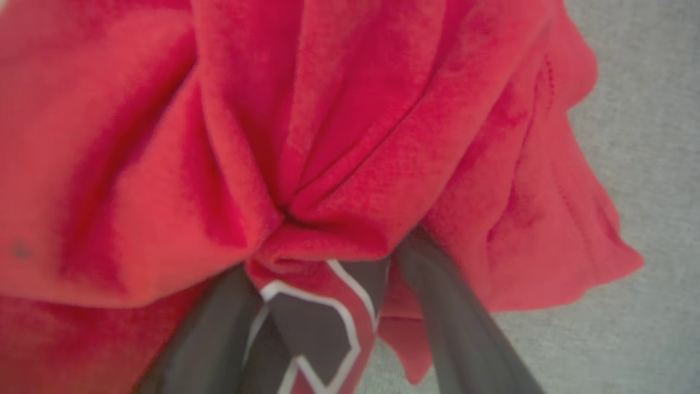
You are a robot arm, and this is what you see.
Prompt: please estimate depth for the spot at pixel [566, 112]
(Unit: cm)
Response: 8.1 cm.

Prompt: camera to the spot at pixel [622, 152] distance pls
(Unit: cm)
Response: 7.8 cm.

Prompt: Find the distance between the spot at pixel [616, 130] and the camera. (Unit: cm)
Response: 7.7 cm.

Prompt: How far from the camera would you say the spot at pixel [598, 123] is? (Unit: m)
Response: 0.079 m.

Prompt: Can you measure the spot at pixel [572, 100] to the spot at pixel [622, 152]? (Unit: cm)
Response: 2.3 cm.

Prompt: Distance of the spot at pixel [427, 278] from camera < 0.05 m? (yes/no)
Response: No.

